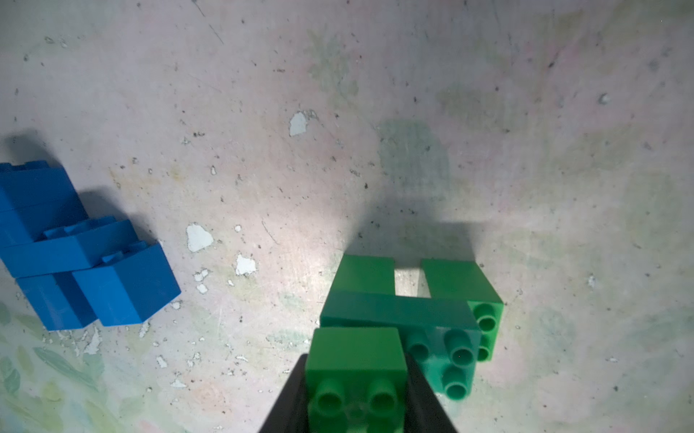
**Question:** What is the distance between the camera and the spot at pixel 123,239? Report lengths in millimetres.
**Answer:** Around 163 mm.

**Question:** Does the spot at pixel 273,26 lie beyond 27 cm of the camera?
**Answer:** Nope.

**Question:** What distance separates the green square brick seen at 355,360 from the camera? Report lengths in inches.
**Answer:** Around 2.9 in.

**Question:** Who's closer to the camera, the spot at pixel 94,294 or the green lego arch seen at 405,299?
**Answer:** The green lego arch seen at 405,299.

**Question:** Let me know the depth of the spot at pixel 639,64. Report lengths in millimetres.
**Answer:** Around 105 mm.

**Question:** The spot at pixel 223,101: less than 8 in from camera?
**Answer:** Yep.

